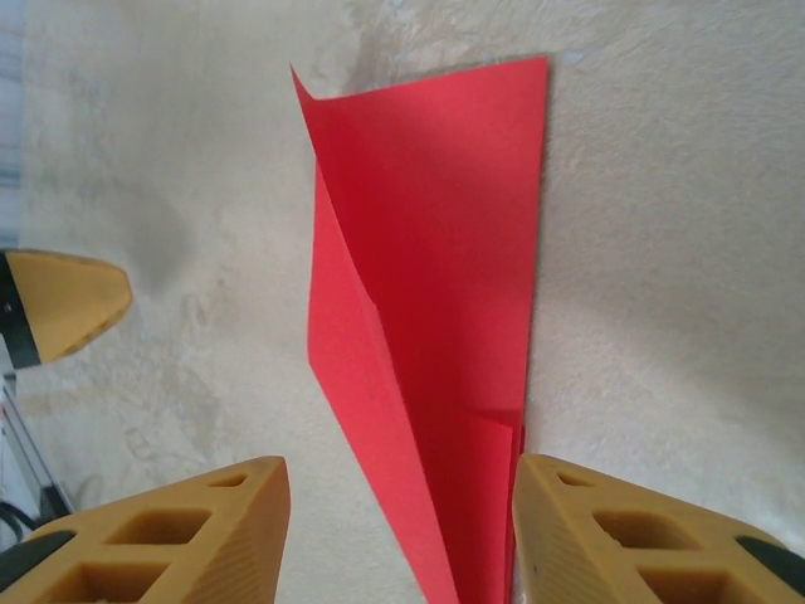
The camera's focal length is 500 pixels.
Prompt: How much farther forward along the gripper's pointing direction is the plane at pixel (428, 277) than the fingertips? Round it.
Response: Roughly 8 cm

